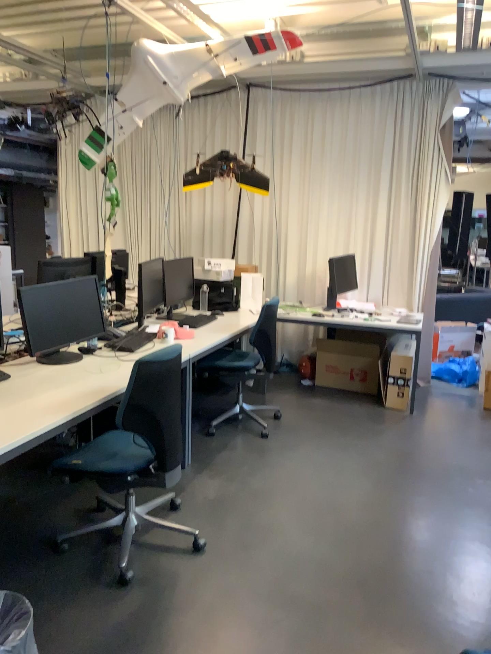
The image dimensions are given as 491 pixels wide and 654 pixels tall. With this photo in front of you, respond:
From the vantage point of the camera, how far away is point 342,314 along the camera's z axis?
473cm

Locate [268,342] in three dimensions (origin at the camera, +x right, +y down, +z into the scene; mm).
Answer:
(177, 139, 4379)

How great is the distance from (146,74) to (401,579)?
11.3 feet

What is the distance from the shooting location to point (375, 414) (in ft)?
14.6

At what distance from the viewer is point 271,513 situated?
288 centimetres

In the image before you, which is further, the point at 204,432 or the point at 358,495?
the point at 204,432

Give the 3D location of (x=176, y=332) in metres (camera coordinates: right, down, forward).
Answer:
(-0.48, 0.05, 3.74)

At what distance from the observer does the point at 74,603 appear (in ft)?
7.14

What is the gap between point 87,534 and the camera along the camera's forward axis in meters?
2.62

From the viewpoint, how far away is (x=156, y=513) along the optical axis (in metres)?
2.77

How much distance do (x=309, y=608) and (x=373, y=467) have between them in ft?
4.65

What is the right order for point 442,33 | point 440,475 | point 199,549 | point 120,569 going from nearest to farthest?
1. point 120,569
2. point 199,549
3. point 440,475
4. point 442,33

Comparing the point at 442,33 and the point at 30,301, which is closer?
the point at 30,301

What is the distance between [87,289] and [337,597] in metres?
2.04

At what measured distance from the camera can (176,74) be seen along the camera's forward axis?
3.82 meters

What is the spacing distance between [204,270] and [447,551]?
3.10m

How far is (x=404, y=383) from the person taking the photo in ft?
14.9

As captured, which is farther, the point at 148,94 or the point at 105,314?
the point at 148,94

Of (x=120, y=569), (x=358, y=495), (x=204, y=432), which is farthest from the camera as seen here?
(x=204, y=432)

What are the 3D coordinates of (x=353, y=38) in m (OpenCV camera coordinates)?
(0.85, -2.30, 4.36)

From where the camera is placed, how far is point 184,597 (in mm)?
2227

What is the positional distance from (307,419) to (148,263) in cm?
174

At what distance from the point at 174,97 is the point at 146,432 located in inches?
106
